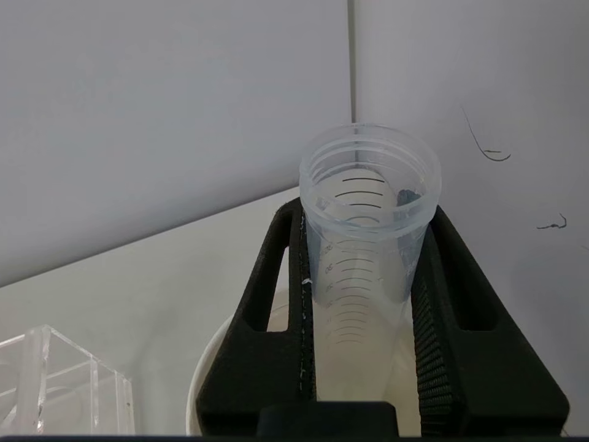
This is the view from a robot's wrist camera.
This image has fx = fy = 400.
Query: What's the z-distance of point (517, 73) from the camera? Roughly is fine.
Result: 13 cm
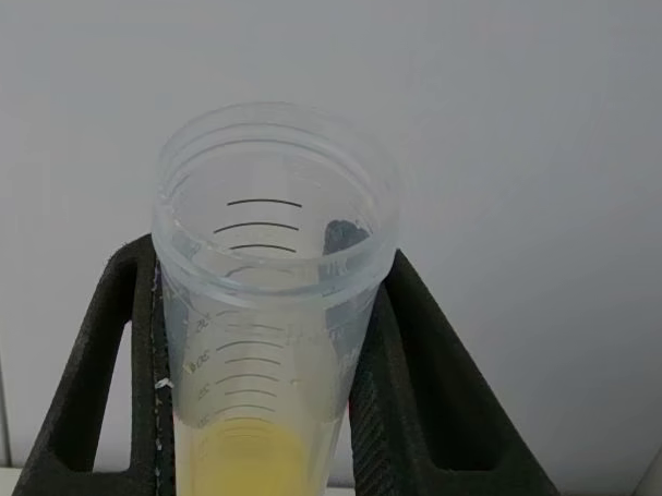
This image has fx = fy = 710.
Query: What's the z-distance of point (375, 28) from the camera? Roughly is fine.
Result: 31 cm
